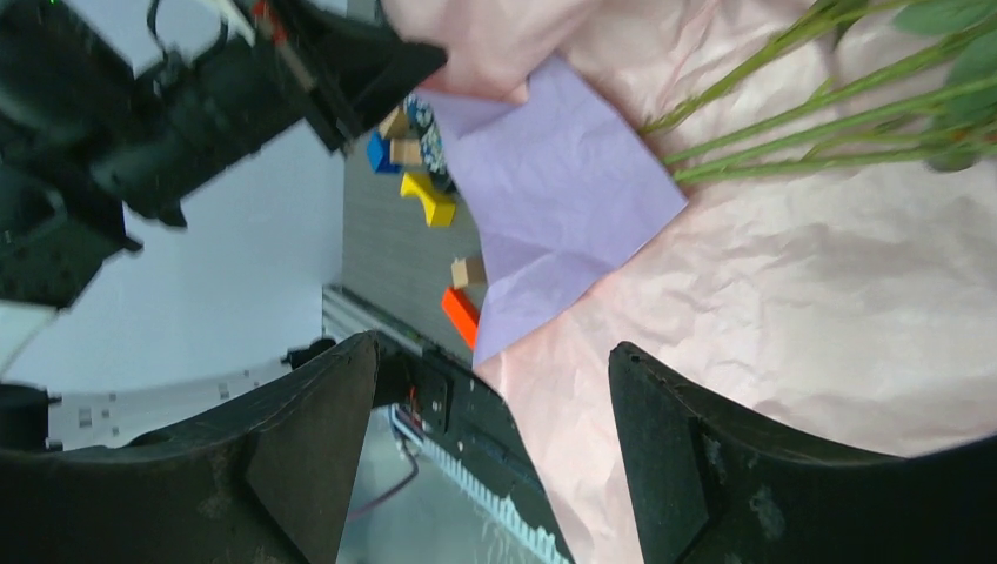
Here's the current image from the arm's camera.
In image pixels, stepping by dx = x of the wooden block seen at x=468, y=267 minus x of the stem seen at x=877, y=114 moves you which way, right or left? left
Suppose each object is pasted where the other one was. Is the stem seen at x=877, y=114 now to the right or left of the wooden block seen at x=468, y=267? left
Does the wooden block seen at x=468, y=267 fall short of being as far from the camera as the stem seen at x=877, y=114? no
